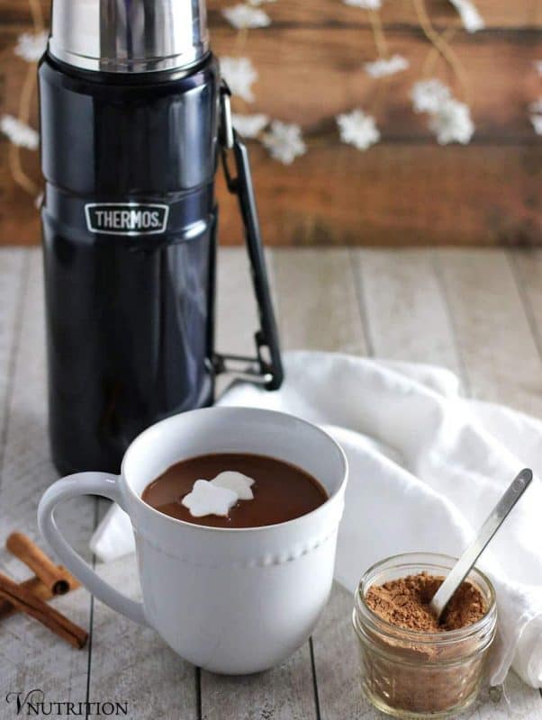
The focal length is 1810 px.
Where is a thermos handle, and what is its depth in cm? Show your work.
Location: (257, 262)
Edge pixels: (224, 84), (267, 389)
Span in pixels = √((267 − 224)² + (389 − 84)²) = 308 px
Physical span ≈ 18.8 cm
Depth = focal length × physical span ÷ span in pixels = 1810 × 18.8 ÷ 308 = 110.5 cm
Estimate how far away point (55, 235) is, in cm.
102.5
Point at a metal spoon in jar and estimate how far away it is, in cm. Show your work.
Location: (480, 542)
Edge pixels: (433, 612), (530, 470)
Span in pixels = √((530 − 433)² + (612 − 470)²) = 172 px
Physical span ≈ 8.6 cm
Depth = focal length × physical span ÷ span in pixels = 1810 × 8.6 ÷ 172 = 90.5 cm
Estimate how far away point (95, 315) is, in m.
1.034
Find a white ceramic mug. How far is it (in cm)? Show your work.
Location: (219, 564)
Edge pixels: (78, 472), (319, 613)
Span in pixels = √((319 − 78)² + (613 − 472)²) = 279 px
Physical span ≈ 13.8 cm
Depth = focal length × physical span ÷ span in pixels = 1810 × 13.8 ÷ 279 = 89.5 cm
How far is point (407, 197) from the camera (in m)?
1.442
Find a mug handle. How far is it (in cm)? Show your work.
Location: (68, 552)
Edge pixels: (63, 478), (140, 624)
Span in pixels = √((140 − 63)² + (624 − 478)²) = 165 px
Physical span ≈ 8.3 cm
Depth = focal length × physical span ÷ span in pixels = 1810 × 8.3 ÷ 165 = 91.0 cm
